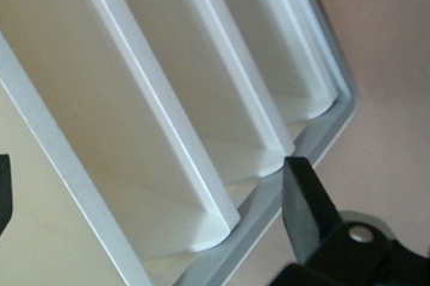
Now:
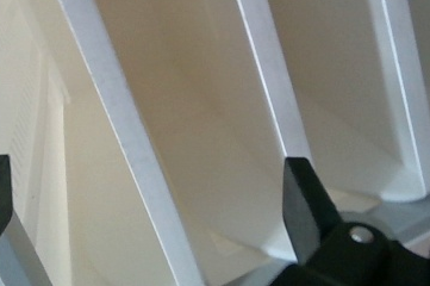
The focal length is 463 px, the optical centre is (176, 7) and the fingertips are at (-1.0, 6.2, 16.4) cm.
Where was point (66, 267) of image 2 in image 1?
out of view
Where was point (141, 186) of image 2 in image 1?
[85, 210]
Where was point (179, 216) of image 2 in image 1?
[122, 232]
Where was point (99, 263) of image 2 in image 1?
out of view
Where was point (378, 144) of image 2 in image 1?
[247, 143]
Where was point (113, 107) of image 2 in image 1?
[50, 146]
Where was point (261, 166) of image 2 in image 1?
[167, 196]
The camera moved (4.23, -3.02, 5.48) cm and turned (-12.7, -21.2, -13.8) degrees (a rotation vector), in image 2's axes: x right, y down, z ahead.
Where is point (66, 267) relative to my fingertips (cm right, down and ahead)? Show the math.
Same point in image 1: out of view, so can't triangulate
Estimated depth ≈ 26.2 cm
Right of the camera ≈ -6.3 cm
Down from the camera ≈ 14.9 cm
Offset = (right, down, depth) - fingertips = (-6.3, 14.9, 26.2) - (-1.0, 6.2, 16.4) = (-5.3, 8.7, 9.8) cm
Would closing now pinch that exact spot? no
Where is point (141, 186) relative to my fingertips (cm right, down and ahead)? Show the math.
Same point in image 1: (85, 210)
Lens distortion: small
Corrected for the turn = (85, 210) rotated by (12.7, 21.2, 13.8) degrees = (227, 89)
Shift in y = 89 - 186 = -97 px
Pixels from centre = 89 - 7 = 82 px
Depth = (focal length × move down - pixels from centre × move ahead) / shift = (463 × (-3.02) - 82 × 5.48) / (-97) = (-1398.26 - 449.36) / (-97) = -1847.62 / (-97) = 19.0 cm
Right of the camera = (x - centre x) × depth / focal length = (141 - 176) × 19.0 / 463 = -1.4 cm
Down from the camera = (y - centre y) × depth / focal length = (186 - 7) × 19.0 / 463 = 7.3 cm
Offset = (right, down, depth) - fingertips = (-1.4, 7.3, 19.0) - (-1.0, 6.2, 16.4) = (-0.4, 1.1, 2.6) cm
Would closing now pinch that exact spot? no
